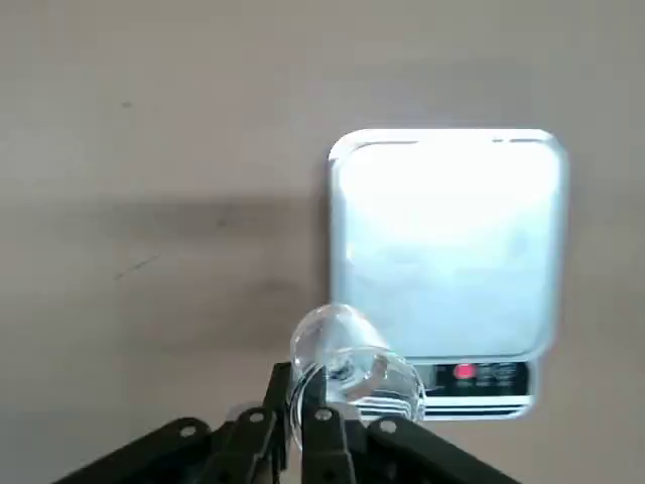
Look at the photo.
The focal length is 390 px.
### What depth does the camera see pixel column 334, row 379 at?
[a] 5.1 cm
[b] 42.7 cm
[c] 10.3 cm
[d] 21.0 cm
[d] 21.0 cm

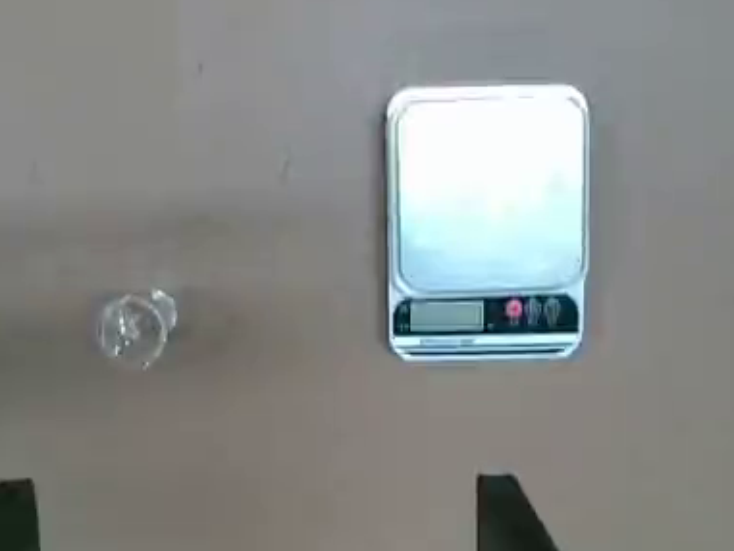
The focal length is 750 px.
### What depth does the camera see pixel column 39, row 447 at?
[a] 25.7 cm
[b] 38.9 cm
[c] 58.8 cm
[c] 58.8 cm

